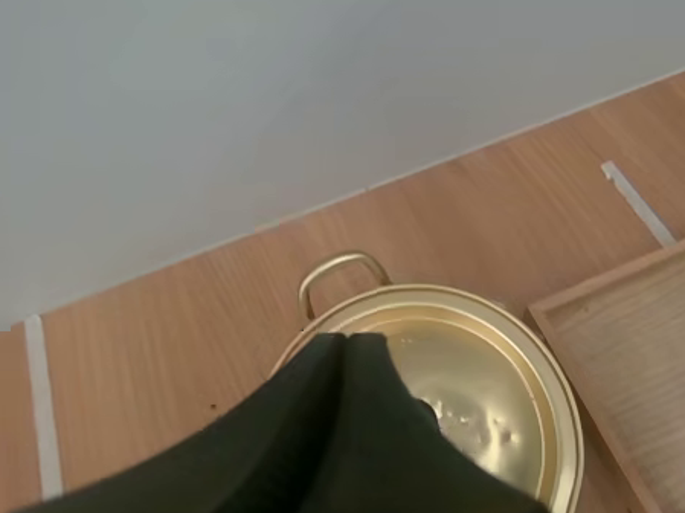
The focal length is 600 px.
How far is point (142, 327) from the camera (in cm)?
42.3
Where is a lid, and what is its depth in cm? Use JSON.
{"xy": [485, 383], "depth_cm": 32.2}
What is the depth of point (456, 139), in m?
0.477
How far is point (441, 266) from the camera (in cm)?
44.2
